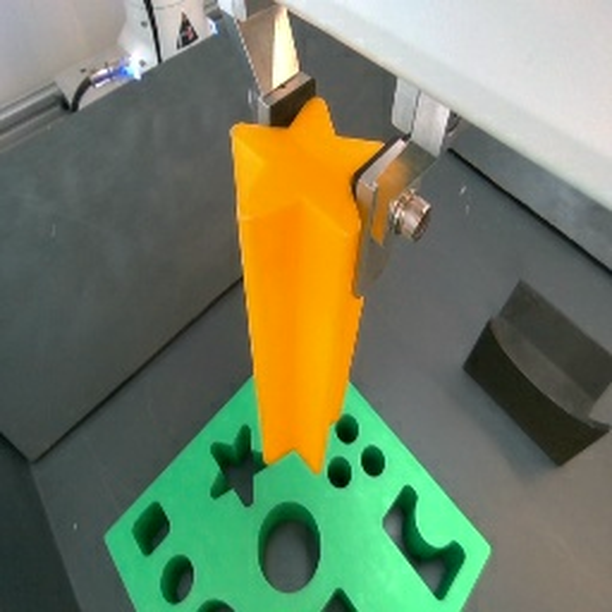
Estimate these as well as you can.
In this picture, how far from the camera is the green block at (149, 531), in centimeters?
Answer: 33.7
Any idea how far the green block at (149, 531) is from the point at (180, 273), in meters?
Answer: 0.211
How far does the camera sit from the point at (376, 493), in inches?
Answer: 12.6
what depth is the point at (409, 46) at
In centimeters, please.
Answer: 7.2
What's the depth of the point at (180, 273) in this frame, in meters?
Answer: 0.441
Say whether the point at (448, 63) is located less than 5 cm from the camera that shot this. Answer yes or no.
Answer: no
